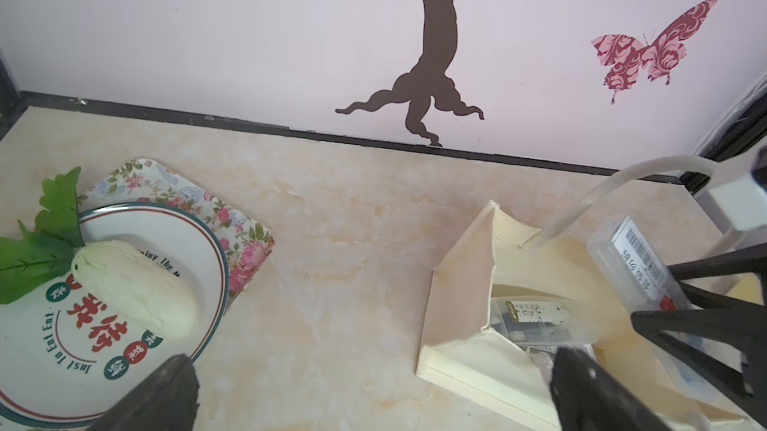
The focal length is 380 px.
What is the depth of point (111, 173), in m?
0.46
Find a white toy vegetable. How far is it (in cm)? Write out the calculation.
Location: (113, 269)
Opposite edges: (81, 248), (195, 326)
Apparent span = sqrt((195 - 81)**2 + (326 - 248)**2) = 138 px
Real span ~ 12.5 cm
Distance from the camera = focal length * real span / apparent span = 380 * 12.5 / 138 = 34.4 cm
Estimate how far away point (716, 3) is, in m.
0.55
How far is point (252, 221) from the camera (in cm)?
44.1
